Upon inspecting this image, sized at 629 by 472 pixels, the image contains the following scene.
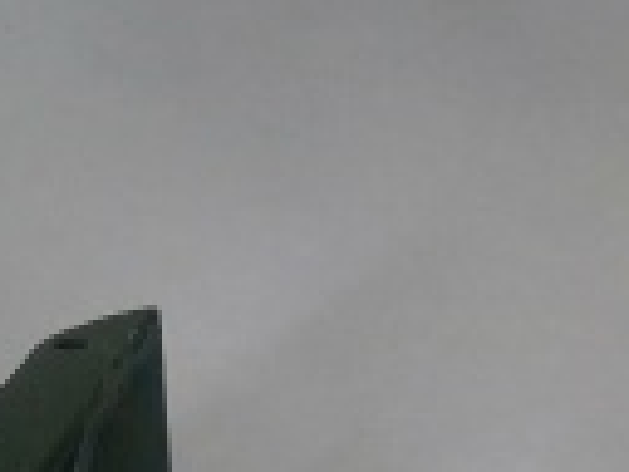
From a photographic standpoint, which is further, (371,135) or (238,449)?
(371,135)

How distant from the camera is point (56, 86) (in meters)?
0.178

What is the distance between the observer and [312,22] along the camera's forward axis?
198 millimetres

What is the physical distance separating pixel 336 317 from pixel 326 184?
0.025 m

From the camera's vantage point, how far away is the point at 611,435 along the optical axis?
167mm

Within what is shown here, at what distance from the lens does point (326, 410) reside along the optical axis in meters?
0.159

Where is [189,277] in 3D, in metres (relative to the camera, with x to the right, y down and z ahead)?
(-0.019, 0.007, 0.165)

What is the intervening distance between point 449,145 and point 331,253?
33 mm

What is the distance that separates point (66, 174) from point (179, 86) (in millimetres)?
26

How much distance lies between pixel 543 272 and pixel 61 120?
0.271 feet

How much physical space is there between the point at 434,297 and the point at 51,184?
0.205ft

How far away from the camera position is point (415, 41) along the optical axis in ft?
0.660

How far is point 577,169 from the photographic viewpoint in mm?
194

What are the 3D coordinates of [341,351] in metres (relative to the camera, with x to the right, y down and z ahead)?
(0.004, 0.018, 0.164)

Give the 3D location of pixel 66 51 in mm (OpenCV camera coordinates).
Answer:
(-40, -29, 182)

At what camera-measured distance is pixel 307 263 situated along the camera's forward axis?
6.74 inches

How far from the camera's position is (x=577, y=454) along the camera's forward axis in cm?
16.4

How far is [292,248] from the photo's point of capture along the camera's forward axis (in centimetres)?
17.2

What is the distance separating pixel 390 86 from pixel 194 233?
4.9 centimetres
